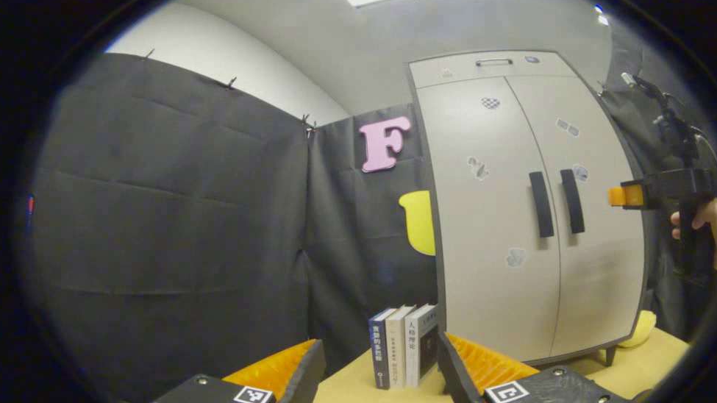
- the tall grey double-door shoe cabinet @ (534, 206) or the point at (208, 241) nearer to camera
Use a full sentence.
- Of the two, the tall grey double-door shoe cabinet @ (534, 206) and the point at (208, 241), the one nearest the camera is the tall grey double-door shoe cabinet @ (534, 206).
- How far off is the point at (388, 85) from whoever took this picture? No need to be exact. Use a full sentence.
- The distance between the lens and the point at (388, 85) is 263 cm.
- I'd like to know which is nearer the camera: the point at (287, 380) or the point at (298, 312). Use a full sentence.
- For the point at (287, 380) versus the point at (298, 312), closer to the camera is the point at (287, 380).
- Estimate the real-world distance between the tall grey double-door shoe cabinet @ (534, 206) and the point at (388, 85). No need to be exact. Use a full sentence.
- The point at (388, 85) lies at a distance from the tall grey double-door shoe cabinet @ (534, 206) of about 277 cm.
